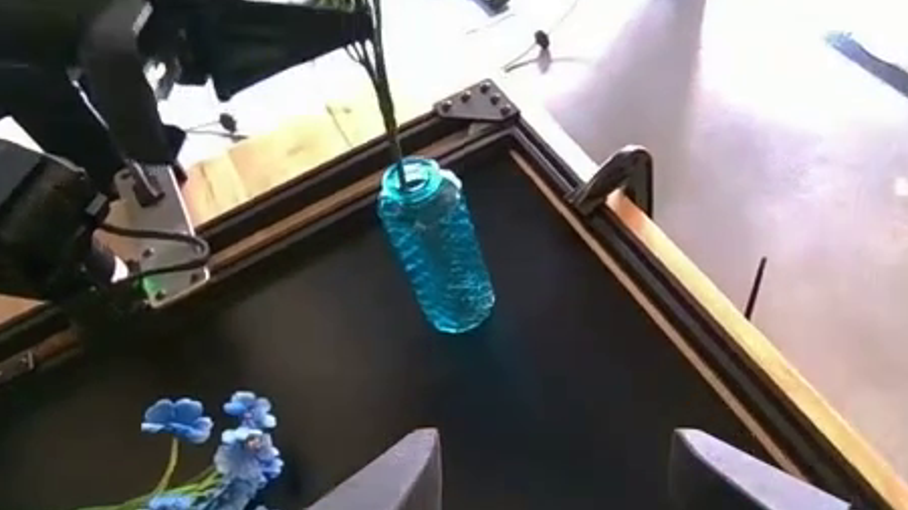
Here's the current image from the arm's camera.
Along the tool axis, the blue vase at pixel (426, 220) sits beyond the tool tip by 31.1 cm.
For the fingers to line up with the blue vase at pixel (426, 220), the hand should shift 6.2 cm to the left.
